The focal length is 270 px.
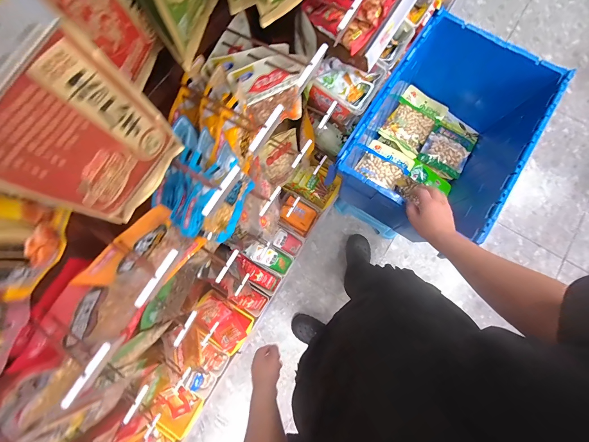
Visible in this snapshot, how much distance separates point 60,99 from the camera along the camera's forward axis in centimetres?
21.4

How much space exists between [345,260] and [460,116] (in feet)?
2.603

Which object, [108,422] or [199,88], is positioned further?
[108,422]

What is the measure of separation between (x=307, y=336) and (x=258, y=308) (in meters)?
0.283

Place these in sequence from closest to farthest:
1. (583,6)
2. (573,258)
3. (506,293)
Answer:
1. (506,293)
2. (573,258)
3. (583,6)

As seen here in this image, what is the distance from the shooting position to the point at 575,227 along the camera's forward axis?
133.9cm

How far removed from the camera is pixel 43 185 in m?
0.232

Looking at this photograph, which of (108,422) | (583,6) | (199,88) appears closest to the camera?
(199,88)

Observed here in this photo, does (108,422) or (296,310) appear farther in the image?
(296,310)

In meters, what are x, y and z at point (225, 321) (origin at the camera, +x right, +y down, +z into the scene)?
(-0.288, 0.422, 1.136)

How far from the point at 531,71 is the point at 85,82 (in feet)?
3.409

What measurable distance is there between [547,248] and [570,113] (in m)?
0.744

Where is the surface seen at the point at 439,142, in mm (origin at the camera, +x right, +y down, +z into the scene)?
(521, -281, 976)

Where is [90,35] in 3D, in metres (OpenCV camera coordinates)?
(-0.215, -0.195, 0.285)

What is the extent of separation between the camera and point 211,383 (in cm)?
108.4

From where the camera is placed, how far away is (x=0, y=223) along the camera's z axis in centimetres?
26.3

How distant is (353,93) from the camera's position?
732 mm

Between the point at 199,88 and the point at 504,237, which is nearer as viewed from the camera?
the point at 199,88

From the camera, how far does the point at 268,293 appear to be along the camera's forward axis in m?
1.164

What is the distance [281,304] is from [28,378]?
1.017m

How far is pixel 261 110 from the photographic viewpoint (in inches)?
22.66

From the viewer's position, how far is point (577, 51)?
4.923 ft

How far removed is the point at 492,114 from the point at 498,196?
0.429 m
